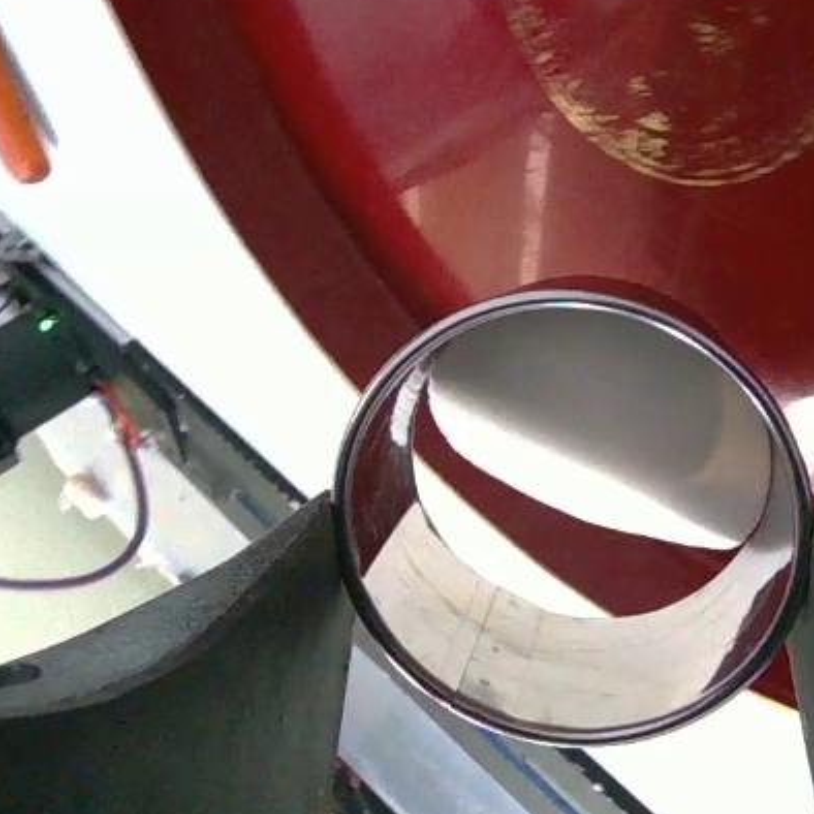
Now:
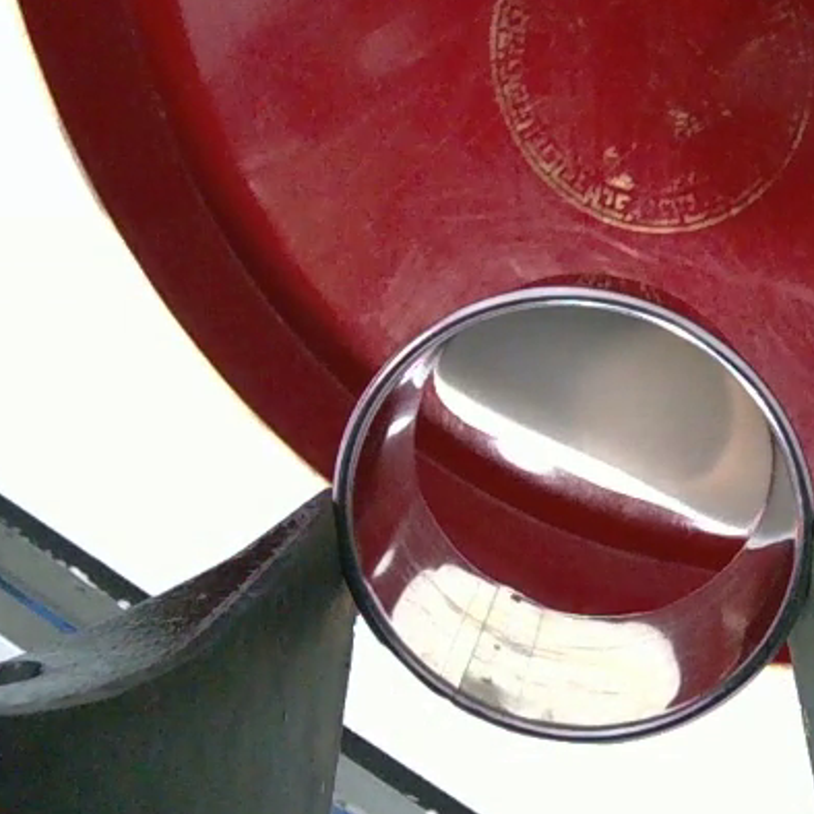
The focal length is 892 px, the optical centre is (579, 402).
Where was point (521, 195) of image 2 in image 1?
[560, 143]
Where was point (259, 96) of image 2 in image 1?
[319, 45]
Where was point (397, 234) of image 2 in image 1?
[458, 192]
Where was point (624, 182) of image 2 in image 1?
[659, 122]
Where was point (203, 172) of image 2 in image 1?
[292, 130]
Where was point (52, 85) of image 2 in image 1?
[136, 50]
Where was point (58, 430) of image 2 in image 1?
[256, 378]
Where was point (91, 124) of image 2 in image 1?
[178, 87]
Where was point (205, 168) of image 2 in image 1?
[292, 125]
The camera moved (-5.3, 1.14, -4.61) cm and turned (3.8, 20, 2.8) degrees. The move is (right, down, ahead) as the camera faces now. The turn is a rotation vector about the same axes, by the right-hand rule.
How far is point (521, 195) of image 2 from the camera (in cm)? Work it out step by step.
Same point in image 1: (560, 143)
Lens distortion: small
Corrected for the turn = (560, 143) rotated by (-3.8, -20, -2.8) degrees = (224, 199)
Disparity in x = 224 - 521 = -297 px
Pixels from centre = 224 - 579 = -355 px
Depth = (focal length · move right - pixels from centre · move ahead) / disparity = (892 · (-5.3) - (-355) · (-4.61)) / (-297) = (-4727.6 - 1636.55) / (-297) = -6364.15 / (-297) = 21.4 cm
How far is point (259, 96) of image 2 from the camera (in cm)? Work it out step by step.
Same point in image 1: (319, 45)
Lens distortion: small
Corrected for the turn = (319, 45) rotated by (-3.8, -20, -2.8) degrees = (-82, 75)
Disparity in x = -82 - 259 = -341 px
Pixels from centre = -82 - 579 = -661 px
Depth = (focal length · move right - pixels from centre · move ahead) / disparity = (892 · (-5.3) - (-661) · (-4.61)) / (-341) = (-4727.6 - 3047.21) / (-341) = -7774.81 / (-341) = 22.8 cm
